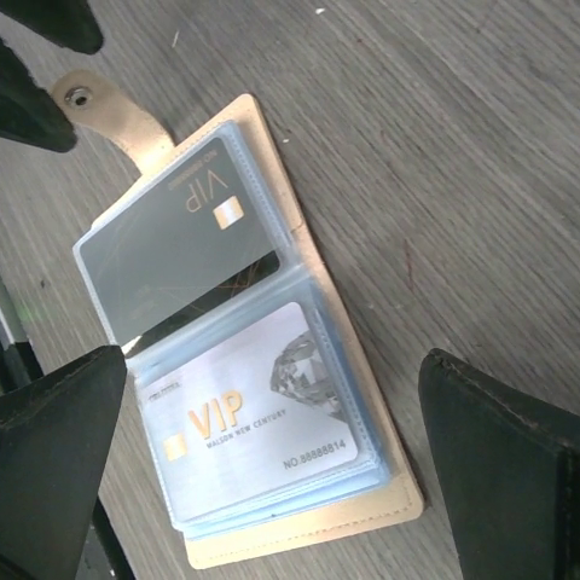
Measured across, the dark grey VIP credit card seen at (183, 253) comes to 5 centimeters.
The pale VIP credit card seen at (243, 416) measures 5 centimeters across.
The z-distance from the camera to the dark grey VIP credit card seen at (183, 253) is 20 centimeters.
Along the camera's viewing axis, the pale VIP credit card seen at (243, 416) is 18 centimeters out.
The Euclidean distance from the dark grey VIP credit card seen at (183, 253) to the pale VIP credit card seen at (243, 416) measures 7 centimeters.
